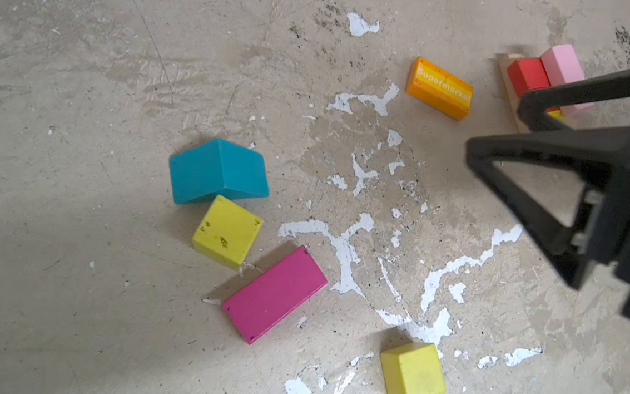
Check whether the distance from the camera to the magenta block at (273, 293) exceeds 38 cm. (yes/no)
no
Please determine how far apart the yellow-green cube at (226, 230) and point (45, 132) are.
roughly 11.7 cm
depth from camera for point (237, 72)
roughly 29.0 cm
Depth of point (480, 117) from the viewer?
roughly 34.1 cm
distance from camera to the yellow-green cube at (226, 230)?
roughly 22.6 cm
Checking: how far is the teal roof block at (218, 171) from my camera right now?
roughly 23.8 cm
